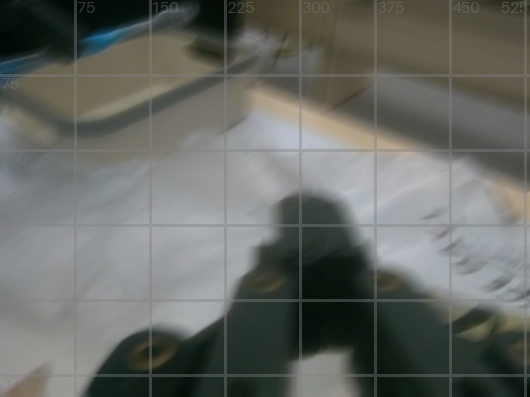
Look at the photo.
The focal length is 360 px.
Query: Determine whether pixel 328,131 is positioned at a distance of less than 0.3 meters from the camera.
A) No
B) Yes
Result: A
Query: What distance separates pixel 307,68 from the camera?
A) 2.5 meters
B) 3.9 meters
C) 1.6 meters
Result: A
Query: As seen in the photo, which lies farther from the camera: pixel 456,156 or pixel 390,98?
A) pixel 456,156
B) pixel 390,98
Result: B
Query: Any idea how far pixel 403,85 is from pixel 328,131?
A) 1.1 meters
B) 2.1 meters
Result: B
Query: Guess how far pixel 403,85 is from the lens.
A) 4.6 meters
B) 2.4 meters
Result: B
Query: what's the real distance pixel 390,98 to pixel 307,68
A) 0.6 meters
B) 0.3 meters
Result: A
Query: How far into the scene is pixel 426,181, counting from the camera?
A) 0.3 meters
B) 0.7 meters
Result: A
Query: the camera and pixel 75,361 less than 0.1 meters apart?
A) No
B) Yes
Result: A
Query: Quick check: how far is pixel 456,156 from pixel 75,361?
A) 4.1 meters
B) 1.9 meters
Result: B
